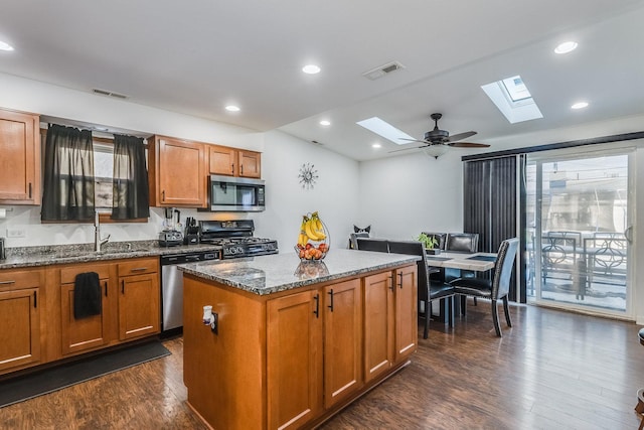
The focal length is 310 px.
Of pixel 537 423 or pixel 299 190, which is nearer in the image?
pixel 537 423

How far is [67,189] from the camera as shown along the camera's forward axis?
3.09m

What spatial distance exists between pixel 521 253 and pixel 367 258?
3303 mm

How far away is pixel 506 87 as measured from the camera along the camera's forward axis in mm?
3771

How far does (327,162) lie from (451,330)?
12.7ft

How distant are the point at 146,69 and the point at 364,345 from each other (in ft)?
9.27

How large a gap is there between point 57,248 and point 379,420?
338 cm

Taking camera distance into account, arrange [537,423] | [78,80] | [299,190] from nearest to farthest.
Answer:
[537,423], [78,80], [299,190]

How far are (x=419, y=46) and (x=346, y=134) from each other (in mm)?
3031

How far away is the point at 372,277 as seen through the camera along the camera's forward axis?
224 cm

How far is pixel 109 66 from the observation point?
2.58m

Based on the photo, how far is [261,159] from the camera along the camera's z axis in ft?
16.0

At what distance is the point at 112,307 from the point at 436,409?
2.89 m

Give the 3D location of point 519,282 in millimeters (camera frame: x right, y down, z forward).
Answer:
(2927, 998, 4629)

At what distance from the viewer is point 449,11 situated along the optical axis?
6.15 ft

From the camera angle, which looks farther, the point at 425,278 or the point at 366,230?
the point at 366,230

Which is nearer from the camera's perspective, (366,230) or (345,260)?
(345,260)

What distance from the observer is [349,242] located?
21.9 ft

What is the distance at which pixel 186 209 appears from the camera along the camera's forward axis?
13.3 ft

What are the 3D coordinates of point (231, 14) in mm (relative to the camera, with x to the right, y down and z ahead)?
(-556, -1237, 1932)

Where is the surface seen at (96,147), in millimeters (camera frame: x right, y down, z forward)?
(-2447, -730, 3387)

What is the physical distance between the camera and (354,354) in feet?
6.90

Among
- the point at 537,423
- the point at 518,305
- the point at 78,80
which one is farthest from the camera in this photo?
the point at 518,305
